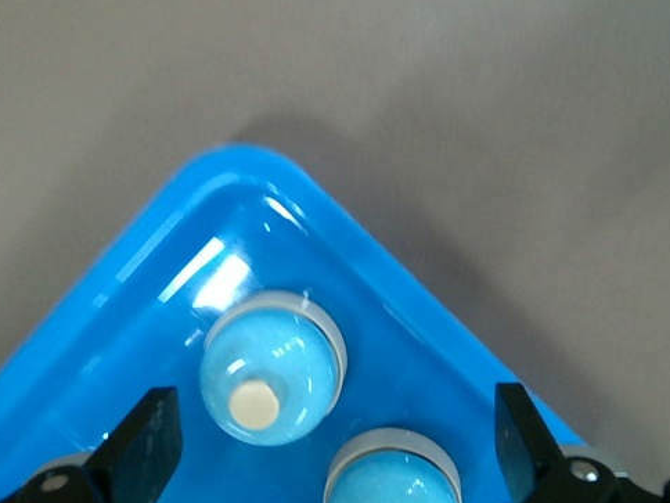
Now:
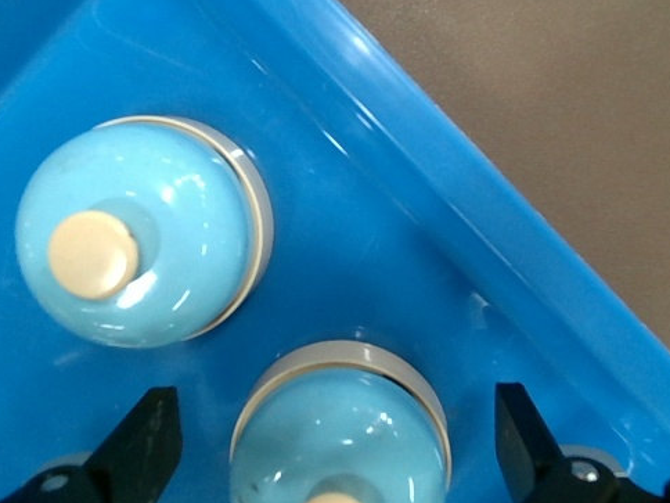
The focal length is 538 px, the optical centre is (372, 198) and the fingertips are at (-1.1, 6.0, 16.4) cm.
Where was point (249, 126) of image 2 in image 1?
[328, 293]
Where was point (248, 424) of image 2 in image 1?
[335, 487]
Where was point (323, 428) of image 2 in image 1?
[382, 492]
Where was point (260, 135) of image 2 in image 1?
[335, 298]
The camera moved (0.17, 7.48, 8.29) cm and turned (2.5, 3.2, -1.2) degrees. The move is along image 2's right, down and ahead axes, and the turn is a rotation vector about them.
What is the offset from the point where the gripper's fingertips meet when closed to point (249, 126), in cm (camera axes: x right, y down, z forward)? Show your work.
Same point in image 1: (328, 293)
Lens distortion: small
Corrected for the turn = (328, 293) rotated by (-2.5, -3.2, 1.2) degrees = (295, 317)
Shift in y = 317 - 126 = 191 px
Pixels from centre = 317 - 198 = 119 px
Depth = (focal length * move down - pixels from centre * move ahead) / shift = (538 * 7.48 - 119 * 8.29) / 191 = (4024.24 - 986.51) / 191 = 3037.73 / 191 = 15.9 cm
Right of the camera = (x - centre x) * depth / focal length = (249 - 372) * 15.9 / 538 = -3.6 cm
Down from the camera = (y - centre y) * depth / focal length = (126 - 198) * 15.9 / 538 = -2.1 cm
From the fingertips = (right, down, depth) - fingertips = (-3.6, -2.1, 15.9) - (-1.1, 6.0, 16.4) = (-2.5, -8.1, -0.5) cm
Would closing now pinch that exact spot? no
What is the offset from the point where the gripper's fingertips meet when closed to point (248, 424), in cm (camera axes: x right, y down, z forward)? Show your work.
Same point in image 1: (335, 487)
Lens distortion: small
Corrected for the turn = (335, 487) rotated by (-2.5, -3.2, 1.2) degrees = (297, 519)
Shift in y = 519 - 424 = 95 px
Pixels from centre = 519 - 198 = 321 px
Depth = (focal length * move down - pixels from centre * move ahead) / shift = (538 * 7.48 - 321 * 8.29) / 95 = (4024.24 - 2661.09) / 95 = 1363.15 / 95 = 14.3 cm
Right of the camera = (x - centre x) * depth / focal length = (248 - 372) * 14.3 / 538 = -3.3 cm
Down from the camera = (y - centre y) * depth / focal length = (424 - 198) * 14.3 / 538 = 6.0 cm
From the fingertips = (right, down, depth) - fingertips = (-3.3, 6.0, 14.3) - (-1.1, 6.0, 16.4) = (-2.2, 0.0, -2.1) cm
Would closing now pinch that exact spot? maybe
